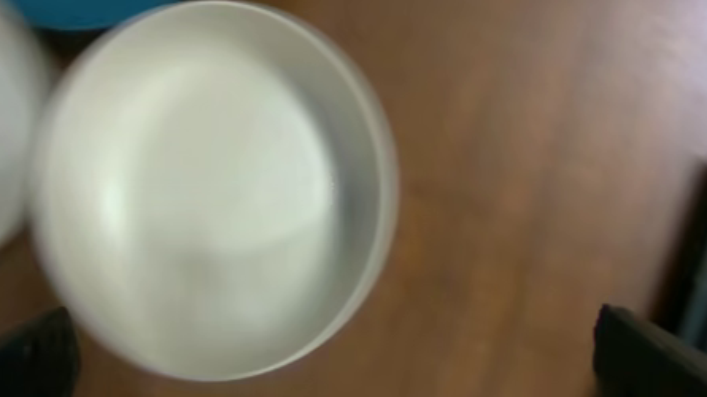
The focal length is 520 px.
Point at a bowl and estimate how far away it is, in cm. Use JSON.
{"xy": [213, 183], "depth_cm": 31.9}
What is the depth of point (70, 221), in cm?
30.7
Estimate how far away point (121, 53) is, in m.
0.30
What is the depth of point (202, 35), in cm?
31.2
